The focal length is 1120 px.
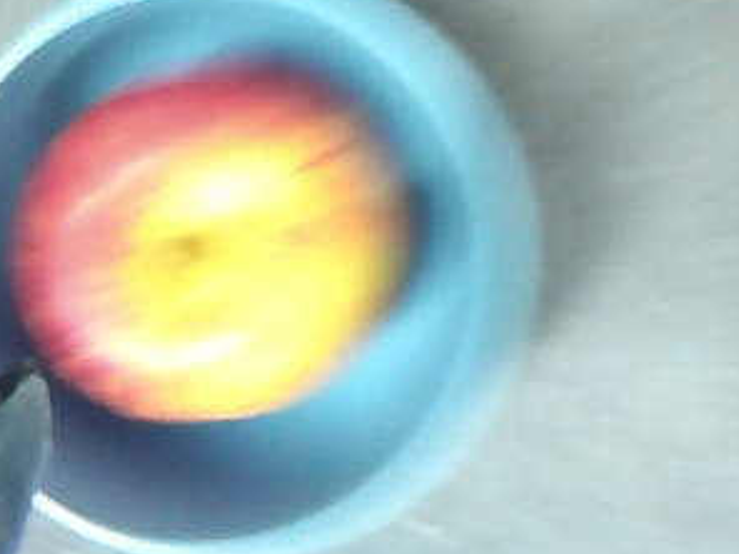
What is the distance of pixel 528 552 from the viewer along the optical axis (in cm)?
29.2

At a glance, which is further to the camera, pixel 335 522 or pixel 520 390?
pixel 520 390

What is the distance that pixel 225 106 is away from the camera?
0.22m

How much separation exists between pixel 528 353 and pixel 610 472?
37 mm

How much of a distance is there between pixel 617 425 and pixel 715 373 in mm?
28

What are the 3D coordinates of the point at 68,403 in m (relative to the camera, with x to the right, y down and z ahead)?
(-0.063, 0.026, 0.246)

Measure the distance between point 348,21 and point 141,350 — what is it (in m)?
0.08

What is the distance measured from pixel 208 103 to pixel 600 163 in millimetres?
107

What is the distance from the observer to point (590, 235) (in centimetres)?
27.9

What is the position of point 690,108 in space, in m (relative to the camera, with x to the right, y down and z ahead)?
(0.080, -0.042, 0.273)

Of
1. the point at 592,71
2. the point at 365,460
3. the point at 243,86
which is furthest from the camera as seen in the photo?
the point at 592,71

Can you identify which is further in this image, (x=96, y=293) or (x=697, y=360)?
(x=697, y=360)

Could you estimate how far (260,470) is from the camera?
0.26 metres

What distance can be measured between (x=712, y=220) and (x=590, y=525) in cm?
8.4

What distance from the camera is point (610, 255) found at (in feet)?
0.92

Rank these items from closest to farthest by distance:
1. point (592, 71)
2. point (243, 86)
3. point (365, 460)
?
point (243, 86) → point (365, 460) → point (592, 71)

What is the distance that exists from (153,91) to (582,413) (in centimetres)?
13.7

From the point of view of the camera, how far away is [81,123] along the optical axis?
222 mm

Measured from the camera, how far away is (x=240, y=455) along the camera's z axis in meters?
0.27

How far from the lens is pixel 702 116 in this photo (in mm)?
273

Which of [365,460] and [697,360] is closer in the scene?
[365,460]

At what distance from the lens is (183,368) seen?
0.22 meters

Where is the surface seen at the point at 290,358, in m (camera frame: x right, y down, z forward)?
(-0.015, 0.016, 0.225)
